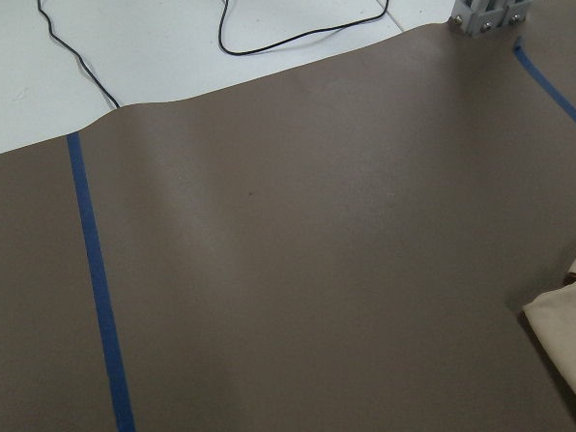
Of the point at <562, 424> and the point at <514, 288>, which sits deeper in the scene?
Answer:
The point at <514, 288>
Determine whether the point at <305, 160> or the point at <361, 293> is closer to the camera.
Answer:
The point at <361, 293>
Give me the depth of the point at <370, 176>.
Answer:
About 0.346m
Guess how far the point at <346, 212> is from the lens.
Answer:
About 0.330m
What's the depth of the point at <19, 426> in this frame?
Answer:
About 0.261m
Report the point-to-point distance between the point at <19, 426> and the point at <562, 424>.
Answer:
About 0.312m
